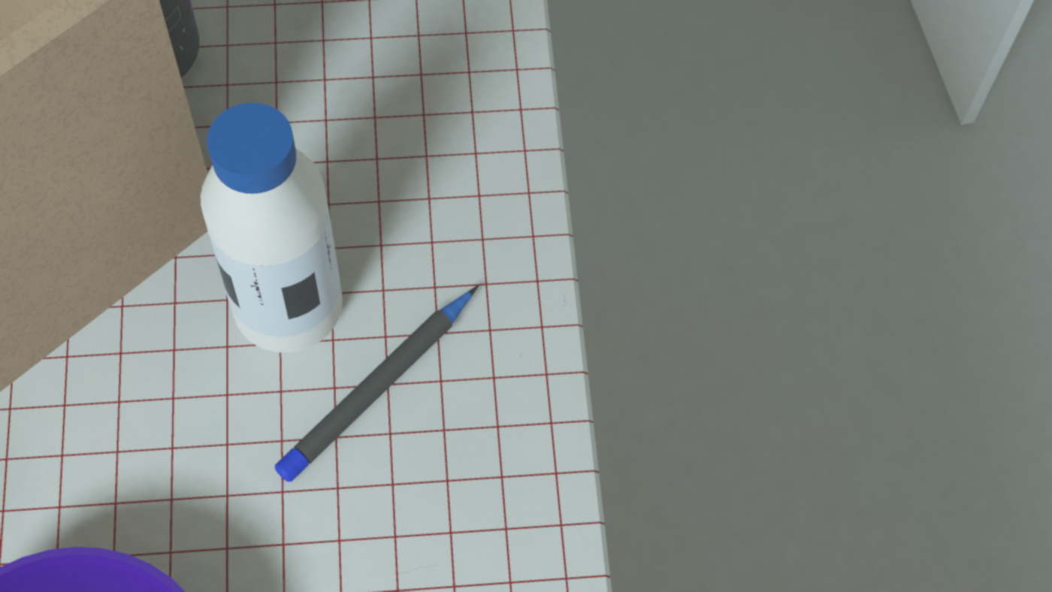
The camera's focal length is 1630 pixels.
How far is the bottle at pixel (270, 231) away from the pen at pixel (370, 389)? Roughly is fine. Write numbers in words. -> Ten centimetres.
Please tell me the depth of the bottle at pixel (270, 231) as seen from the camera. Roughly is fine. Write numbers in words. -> Fifty-nine centimetres.
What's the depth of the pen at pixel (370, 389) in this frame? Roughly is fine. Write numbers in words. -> Sixty-six centimetres.
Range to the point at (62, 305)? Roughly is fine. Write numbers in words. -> Sixty-five centimetres.
